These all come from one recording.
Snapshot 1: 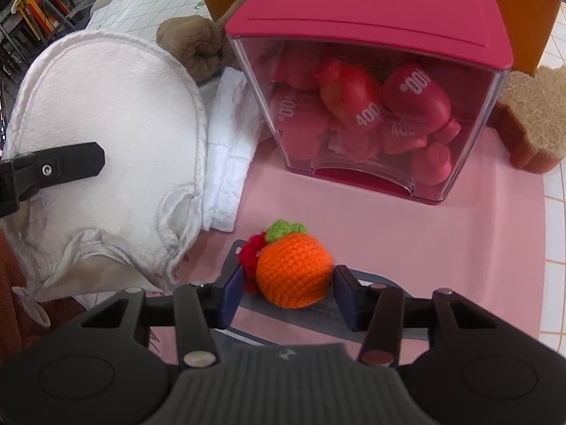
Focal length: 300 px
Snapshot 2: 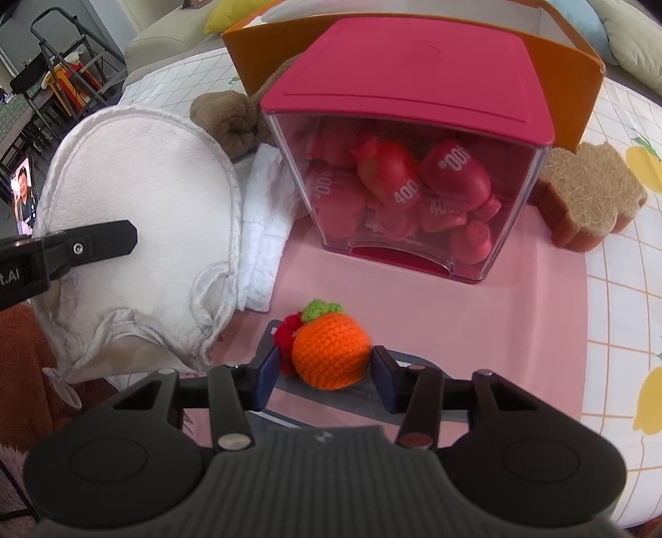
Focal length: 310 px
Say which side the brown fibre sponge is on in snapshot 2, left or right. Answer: Right.
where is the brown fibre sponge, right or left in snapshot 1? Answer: Right.
